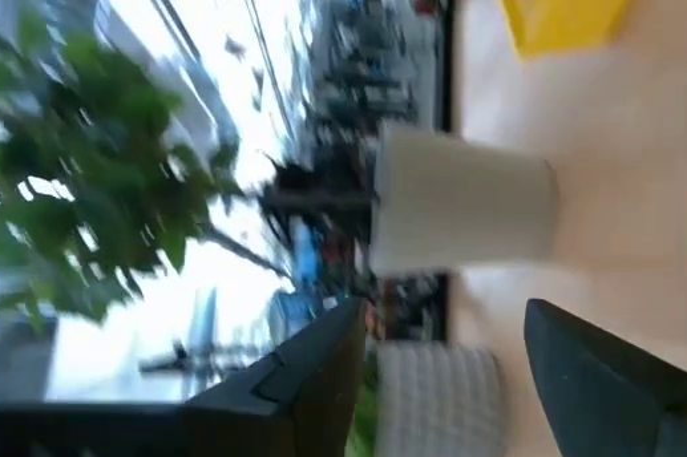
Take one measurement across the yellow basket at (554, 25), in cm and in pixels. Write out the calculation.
Real size ≈ 6.9 cm
Edge pixels: (509, 28), (614, 28)
Size in the image = 614 - 509 = 105 px
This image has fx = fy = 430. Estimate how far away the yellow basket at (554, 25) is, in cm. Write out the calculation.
Depth = focal length * real size / size in the image = 430 * 6.9 / 105 = 28.3 cm
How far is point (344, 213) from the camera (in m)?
0.547
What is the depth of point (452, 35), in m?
0.774
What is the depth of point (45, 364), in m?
3.204
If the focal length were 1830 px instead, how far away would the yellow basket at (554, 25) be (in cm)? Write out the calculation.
Depth = focal length * real size / size in the image = 1830 * 6.9 / 105 = 120.3 cm
